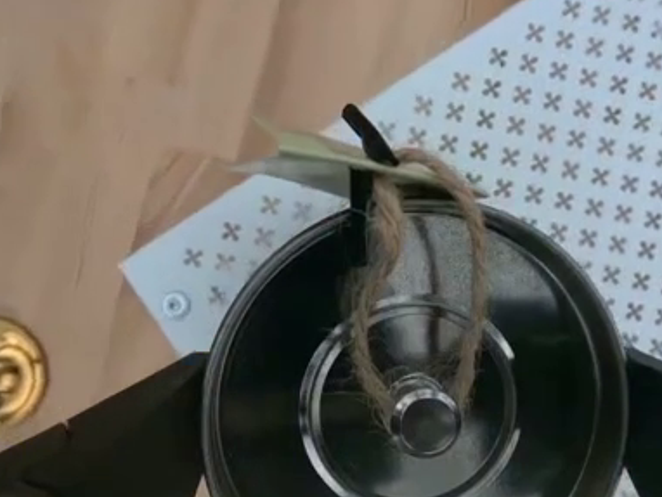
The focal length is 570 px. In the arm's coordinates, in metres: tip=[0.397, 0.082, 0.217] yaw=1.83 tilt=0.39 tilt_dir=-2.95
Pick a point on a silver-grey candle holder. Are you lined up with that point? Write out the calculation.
Silver-grey candle holder: at (413, 414)
Where the gripper would land: (410, 373)
Error right in the picture ≈ -0.003 m
Error up in the picture ≈ -0.003 m
Picture right, in the arm's axes = (cos(yaw), sin(yaw)) = (cos(1.83), sin(1.83)) = (-0.256, 0.967)
Picture up, in the arm's axes = (-sin(yaw), cos(yaw)) = (-0.967, -0.256)
Move = error right × picture right + error up × picture up = -0.003 × (-0.256, 0.967) + (-0.003) × (-0.967, -0.256) = (0.004, -0.002) m
Goal = tip + move = (0.397, 0.082) + (0.004, -0.002) = (0.401, 0.080) m
Distance to move = √(0.004² + (-0.002)²) = 0.004 m
Lined up (within 0.02 m)? 0.004 < 0.02, so yes
